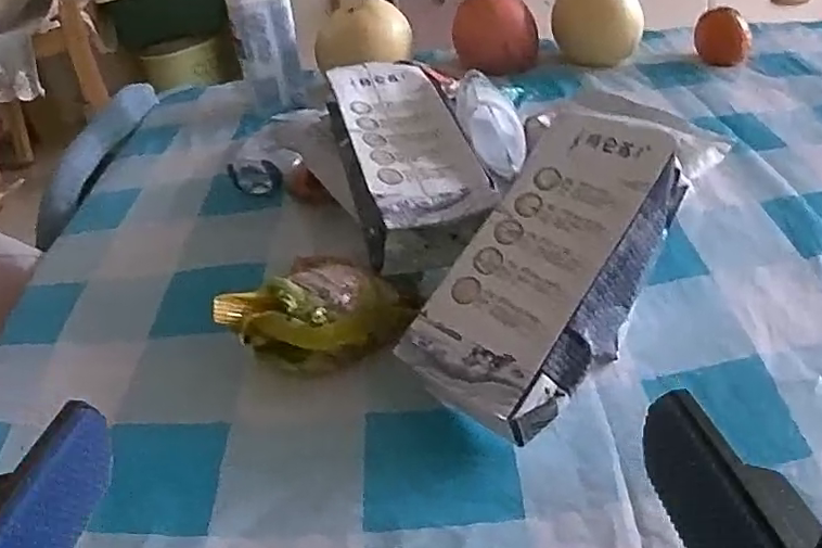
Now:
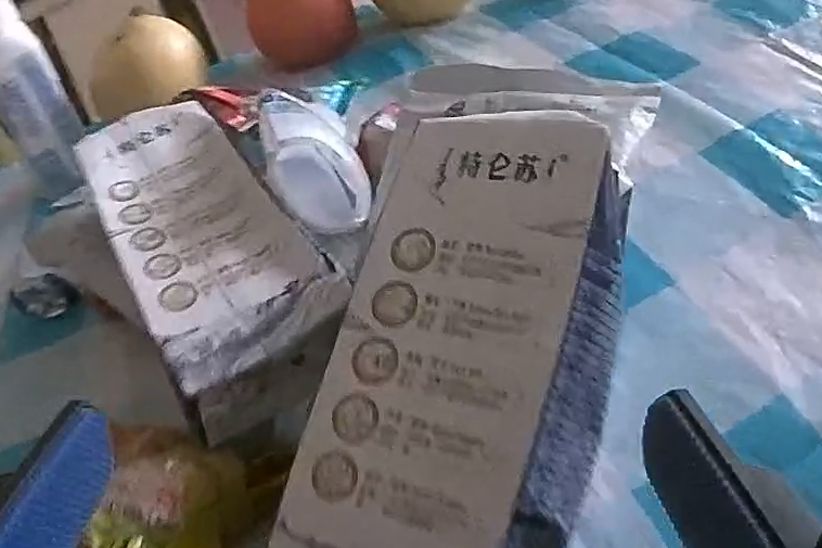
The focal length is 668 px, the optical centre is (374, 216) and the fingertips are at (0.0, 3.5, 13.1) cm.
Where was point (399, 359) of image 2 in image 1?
[523, 234]
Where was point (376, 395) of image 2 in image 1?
[504, 250]
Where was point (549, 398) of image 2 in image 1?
[602, 269]
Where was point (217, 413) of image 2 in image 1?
[393, 252]
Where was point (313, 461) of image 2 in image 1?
[455, 280]
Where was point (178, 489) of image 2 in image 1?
[355, 291]
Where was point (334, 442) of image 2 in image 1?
[471, 271]
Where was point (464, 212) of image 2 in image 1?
[582, 165]
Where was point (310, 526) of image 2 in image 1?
[442, 317]
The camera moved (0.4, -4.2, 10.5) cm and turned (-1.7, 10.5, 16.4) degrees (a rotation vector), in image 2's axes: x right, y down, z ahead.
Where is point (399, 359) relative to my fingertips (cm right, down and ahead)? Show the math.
Match in image 1: (523, 234)
Lens distortion: small
Without the rotation = (523, 234) rotated by (1.7, -10.5, -16.4) degrees = (396, 190)
Parallax in y = 190 - 359 = -169 px
Pixels from centre = 190 - 216 = -26 px
Depth = (focal length * move down - pixels from centre * move ahead) / parallax = (668 * (-4.2) - (-26) * 10.5) / (-169) = (-2805.6 - (-273)) / (-169) = -2532.6 / (-169) = 15.0 cm
Right of the camera = (x - centre x) * depth / focal length = (399 - 374) * 15.0 / 668 = 0.6 cm
Down from the camera = (y - centre y) * depth / focal length = (359 - 216) * 15.0 / 668 = 3.2 cm
Offset = (right, down, depth) - fingertips = (0.6, 3.2, 15.0) - (0.0, 3.5, 13.1) = (0.6, -0.3, 1.9) cm
Would closing now pinch that exact spot? no
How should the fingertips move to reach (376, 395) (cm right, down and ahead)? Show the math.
Match in image 1: (504, 250)
Lens distortion: small
Without the rotation = (504, 250) rotated by (1.7, -10.5, -16.4) degrees = (383, 210)
Parallax in y = 210 - 395 = -185 px
Pixels from centre = 210 - 216 = -6 px
Depth = (focal length * move down - pixels from centre * move ahead) / parallax = (668 * (-4.2) - (-6) * 10.5) / (-185) = (-2805.6 - (-63)) / (-185) = -2742.6 / (-185) = 14.8 cm
Right of the camera = (x - centre x) * depth / focal length = (376 - 374) * 14.8 / 668 = 0.0 cm
Down from the camera = (y - centre y) * depth / focal length = (395 - 216) * 14.8 / 668 = 4.0 cm
Offset = (right, down, depth) - fingertips = (0.0, 4.0, 14.8) - (0.0, 3.5, 13.1) = (0.0, 0.5, 1.7) cm
Would closing now pinch that exact spot? no
